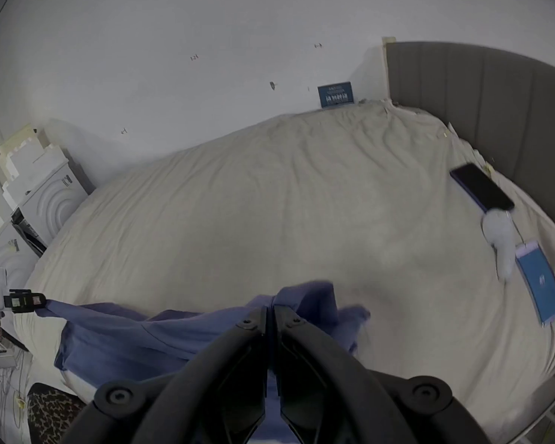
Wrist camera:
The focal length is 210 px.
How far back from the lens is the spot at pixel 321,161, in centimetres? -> 54.7
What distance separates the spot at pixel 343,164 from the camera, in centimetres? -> 51.1
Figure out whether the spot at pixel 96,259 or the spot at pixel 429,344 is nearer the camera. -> spot at pixel 429,344
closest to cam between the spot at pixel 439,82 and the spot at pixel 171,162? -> spot at pixel 439,82
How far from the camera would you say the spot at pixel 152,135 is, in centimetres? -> 109.7
